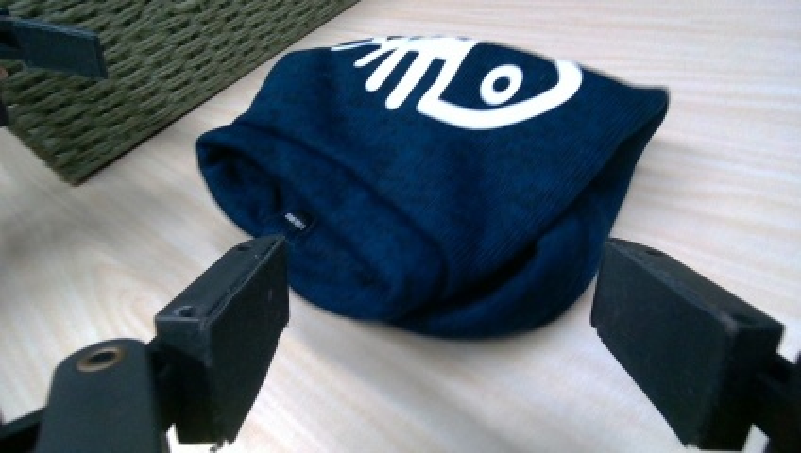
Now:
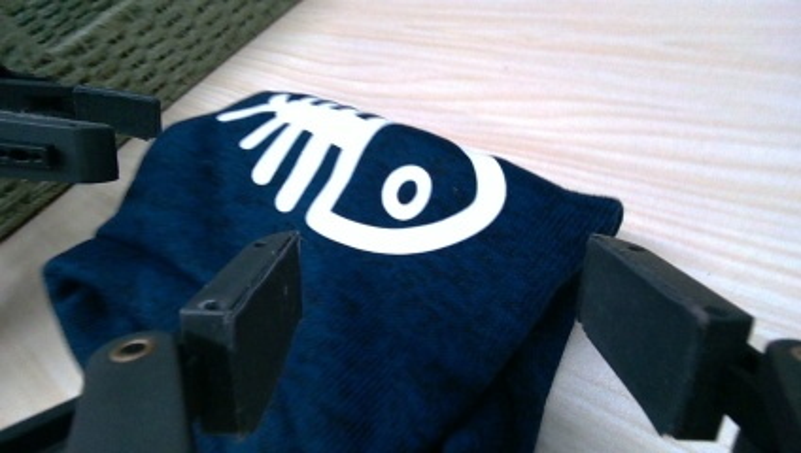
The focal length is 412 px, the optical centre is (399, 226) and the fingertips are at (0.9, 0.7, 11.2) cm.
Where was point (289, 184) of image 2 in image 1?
[398, 88]
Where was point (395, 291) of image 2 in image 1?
[493, 150]
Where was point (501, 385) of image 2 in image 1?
[586, 195]
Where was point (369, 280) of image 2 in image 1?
[471, 143]
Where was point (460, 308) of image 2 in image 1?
[549, 150]
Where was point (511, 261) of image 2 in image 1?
[588, 118]
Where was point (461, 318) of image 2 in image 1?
[550, 156]
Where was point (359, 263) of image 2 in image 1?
[462, 134]
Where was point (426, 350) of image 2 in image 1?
[522, 180]
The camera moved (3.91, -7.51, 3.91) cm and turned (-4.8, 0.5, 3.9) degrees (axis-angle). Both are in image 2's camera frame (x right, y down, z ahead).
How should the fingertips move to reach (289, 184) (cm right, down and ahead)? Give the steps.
Same point in image 1: (398, 88)
Lens distortion: small
Corrected for the turn = (398, 88) rotated by (4.8, -0.5, -3.9) degrees = (383, 49)
Parallax in y = 49 - 184 = -135 px
Pixels from centre = 49 - 226 = -177 px
Depth = (focal length * move down - pixels from centre * move ahead) / parallax = (412 * (-7.51) - (-177) * 3.91) / (-135) = (-3094.12 - (-692.07)) / (-135) = -2402.05 / (-135) = 17.8 cm
Right of the camera = (x - centre x) * depth / focal length = (289 - 399) * 17.8 / 412 = -4.8 cm
Down from the camera = (y - centre y) * depth / focal length = (184 - 226) * 17.8 / 412 = -1.8 cm
Offset = (right, down, depth) - fingertips = (-4.8, -1.8, 17.8) - (0.9, 0.7, 11.2) = (-5.7, -2.5, 6.6) cm
Between the fingers? no
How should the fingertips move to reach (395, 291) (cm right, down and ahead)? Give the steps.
Same point in image 1: (493, 150)
Lens distortion: small
Corrected for the turn = (493, 150) rotated by (4.8, -0.5, -3.9) degrees = (484, 108)
Parallax in y = 108 - 291 = -183 px
Pixels from centre = 108 - 226 = -118 px
Depth = (focal length * move down - pixels from centre * move ahead) / parallax = (412 * (-7.51) - (-118) * 3.91) / (-183) = (-3094.12 - (-461.38)) / (-183) = -2632.74 / (-183) = 14.4 cm
Right of the camera = (x - centre x) * depth / focal length = (395 - 399) * 14.4 / 412 = -0.1 cm
Down from the camera = (y - centre y) * depth / focal length = (291 - 226) * 14.4 / 412 = 2.3 cm
Offset = (right, down, depth) - fingertips = (-0.1, 2.3, 14.4) - (0.9, 0.7, 11.2) = (-1.0, 1.6, 3.2) cm
Between the fingers? no
